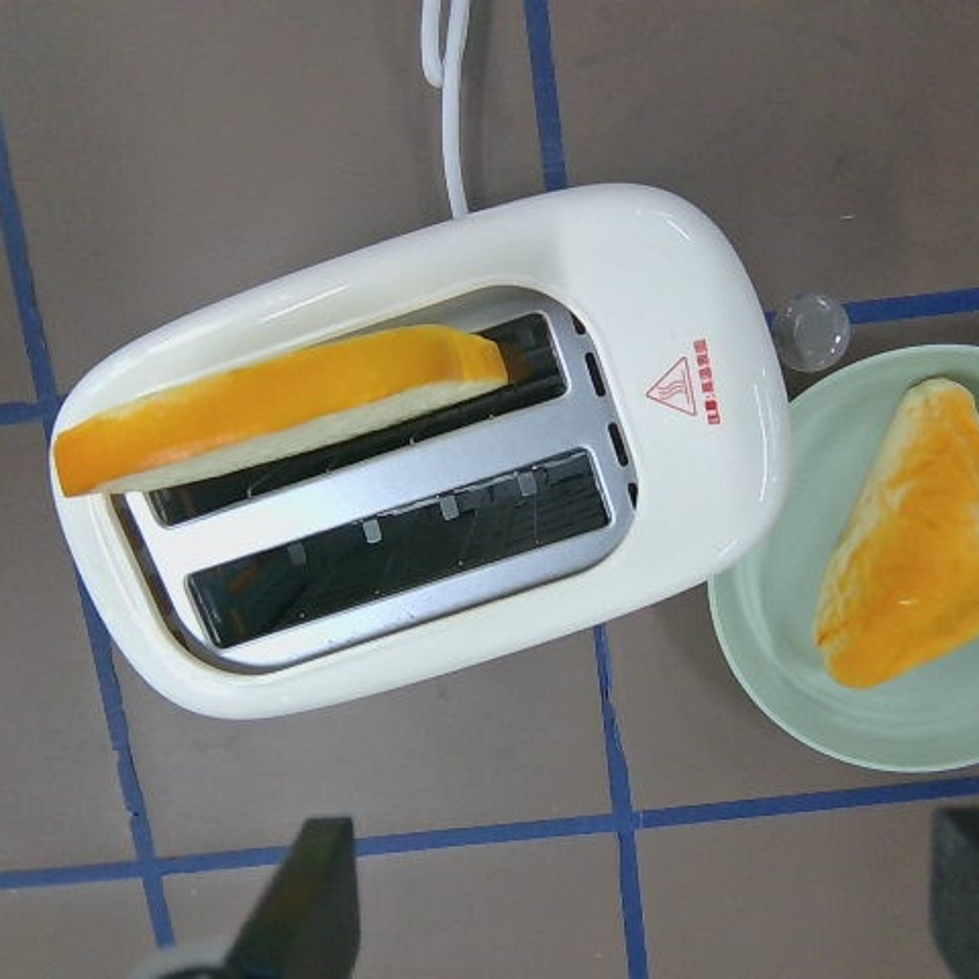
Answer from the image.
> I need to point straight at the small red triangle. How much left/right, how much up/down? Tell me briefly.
About 1.8 cm to the right and 7.4 cm up.
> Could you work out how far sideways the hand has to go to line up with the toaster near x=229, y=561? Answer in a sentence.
It comes to 11.6 cm to the left.
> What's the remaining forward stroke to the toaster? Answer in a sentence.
The toaster is 13.4 cm ahead.
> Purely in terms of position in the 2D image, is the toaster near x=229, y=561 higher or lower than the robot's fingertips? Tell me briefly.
In the 2D image, the toaster near x=229, y=561 appears higher than the robot's fingertips.
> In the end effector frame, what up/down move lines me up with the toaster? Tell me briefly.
Just 2.1 cm up.
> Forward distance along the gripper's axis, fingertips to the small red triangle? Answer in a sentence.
It's 12.1 cm.
